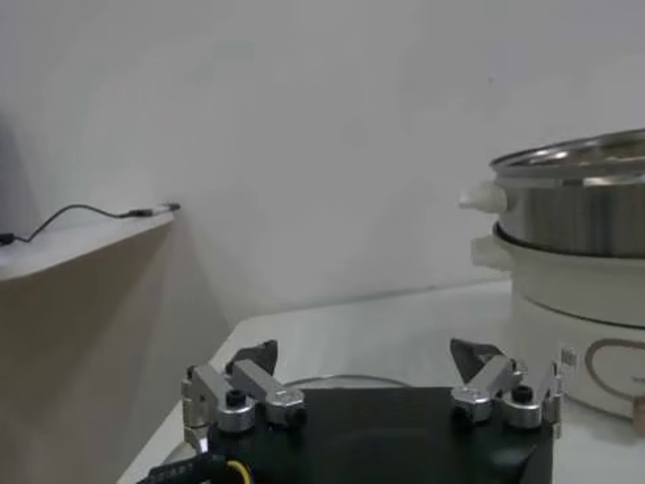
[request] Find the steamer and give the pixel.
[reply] (628, 197)
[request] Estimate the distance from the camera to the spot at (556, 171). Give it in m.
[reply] 0.331 m.
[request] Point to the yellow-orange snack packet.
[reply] I can't find the yellow-orange snack packet in this picture.
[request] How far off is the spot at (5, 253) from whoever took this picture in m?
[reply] 0.559 m.
